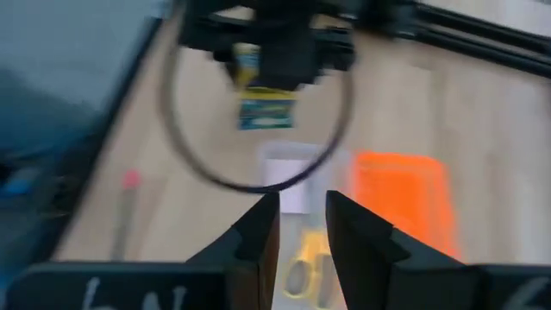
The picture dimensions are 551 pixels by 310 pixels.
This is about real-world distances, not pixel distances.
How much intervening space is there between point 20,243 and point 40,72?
24.7 centimetres

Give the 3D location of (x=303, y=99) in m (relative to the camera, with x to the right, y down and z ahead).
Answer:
(0.045, -0.089, 0.454)

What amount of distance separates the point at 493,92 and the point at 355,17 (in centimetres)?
28.8

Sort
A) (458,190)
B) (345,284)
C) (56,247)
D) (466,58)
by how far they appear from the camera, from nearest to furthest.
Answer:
(345,284), (56,247), (458,190), (466,58)

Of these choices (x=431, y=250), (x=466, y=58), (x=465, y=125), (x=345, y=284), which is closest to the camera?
(x=431, y=250)

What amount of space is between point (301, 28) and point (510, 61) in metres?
0.515

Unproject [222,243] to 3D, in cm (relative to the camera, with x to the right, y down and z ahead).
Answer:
(-1.3, 2.1, 6.5)

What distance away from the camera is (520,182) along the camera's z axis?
45.6 centimetres

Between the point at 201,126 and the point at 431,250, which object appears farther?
the point at 201,126

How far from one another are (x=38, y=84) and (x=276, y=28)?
1.283 ft

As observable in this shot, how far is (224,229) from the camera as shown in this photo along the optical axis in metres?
0.377

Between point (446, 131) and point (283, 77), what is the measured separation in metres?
0.369

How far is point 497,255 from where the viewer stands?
0.413 metres

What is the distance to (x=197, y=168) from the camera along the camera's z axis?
398 mm

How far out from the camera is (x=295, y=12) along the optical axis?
0.789ft

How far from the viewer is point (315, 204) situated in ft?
1.310

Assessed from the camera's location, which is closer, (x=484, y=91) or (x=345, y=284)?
(x=345, y=284)

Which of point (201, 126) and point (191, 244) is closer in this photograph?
point (191, 244)

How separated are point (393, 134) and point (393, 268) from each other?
1.431 feet

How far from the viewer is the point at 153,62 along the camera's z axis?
443mm

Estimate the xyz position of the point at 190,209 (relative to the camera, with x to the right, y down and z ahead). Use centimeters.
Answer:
(-11.7, 7.4, 38.0)

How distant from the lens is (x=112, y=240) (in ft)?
1.167

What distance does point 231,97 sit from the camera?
0.440m
